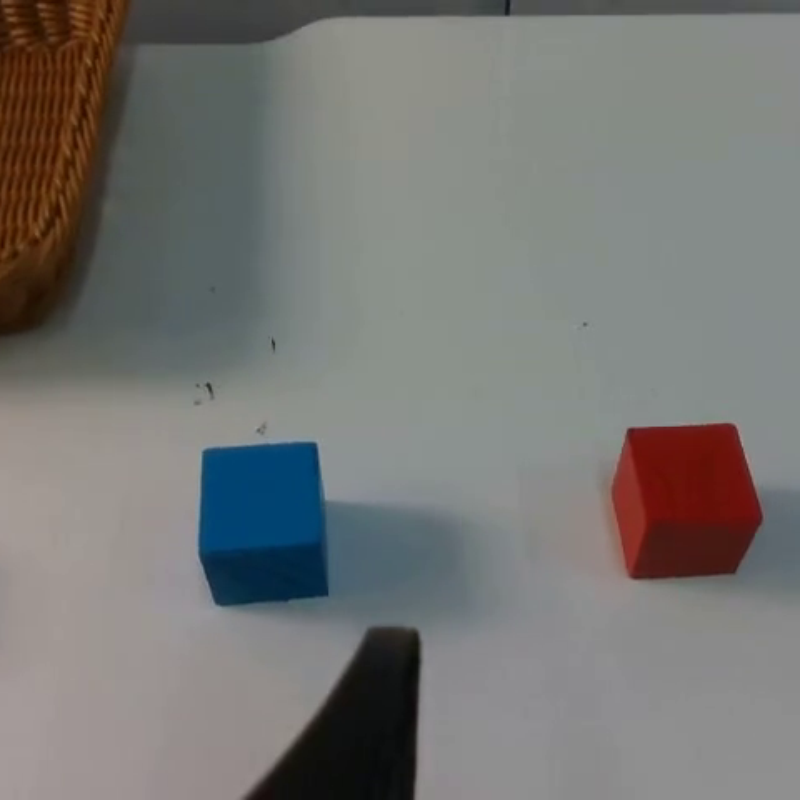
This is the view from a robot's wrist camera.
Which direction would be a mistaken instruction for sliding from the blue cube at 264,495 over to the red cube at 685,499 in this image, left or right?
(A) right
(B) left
B
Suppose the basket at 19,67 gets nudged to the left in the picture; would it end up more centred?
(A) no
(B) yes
A
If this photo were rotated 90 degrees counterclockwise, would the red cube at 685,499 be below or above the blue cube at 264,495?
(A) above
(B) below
A
